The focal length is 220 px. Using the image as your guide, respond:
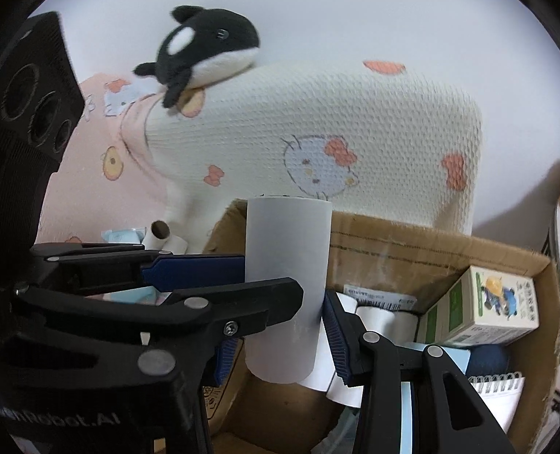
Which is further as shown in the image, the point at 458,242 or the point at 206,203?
the point at 206,203

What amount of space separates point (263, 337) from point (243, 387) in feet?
0.69

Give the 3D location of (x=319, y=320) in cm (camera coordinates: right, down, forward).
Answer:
(2.0, 4.7, 10.6)

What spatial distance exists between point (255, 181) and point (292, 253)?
0.28 m

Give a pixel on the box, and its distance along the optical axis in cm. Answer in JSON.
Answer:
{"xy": [407, 241], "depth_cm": 14.7}

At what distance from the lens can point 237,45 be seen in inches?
8.84

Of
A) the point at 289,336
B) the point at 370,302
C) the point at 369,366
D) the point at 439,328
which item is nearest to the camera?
the point at 369,366

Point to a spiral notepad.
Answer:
(499, 394)

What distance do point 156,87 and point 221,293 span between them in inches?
15.91

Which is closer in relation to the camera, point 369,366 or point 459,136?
point 369,366

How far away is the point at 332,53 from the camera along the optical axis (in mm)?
221

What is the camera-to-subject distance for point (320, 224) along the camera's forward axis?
4.02 inches

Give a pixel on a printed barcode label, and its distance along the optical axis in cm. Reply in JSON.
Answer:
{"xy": [378, 297], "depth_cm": 20.6}

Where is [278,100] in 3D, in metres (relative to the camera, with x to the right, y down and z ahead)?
(-0.002, -0.166, 0.261)

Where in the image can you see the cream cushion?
(316,143)

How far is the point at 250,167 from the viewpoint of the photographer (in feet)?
1.11

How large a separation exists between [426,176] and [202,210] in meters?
0.36

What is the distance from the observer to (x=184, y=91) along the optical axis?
0.26 metres

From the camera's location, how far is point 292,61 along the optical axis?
0.23 m

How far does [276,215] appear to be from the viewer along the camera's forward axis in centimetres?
9.8

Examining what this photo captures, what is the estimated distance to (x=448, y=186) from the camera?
0.21 m
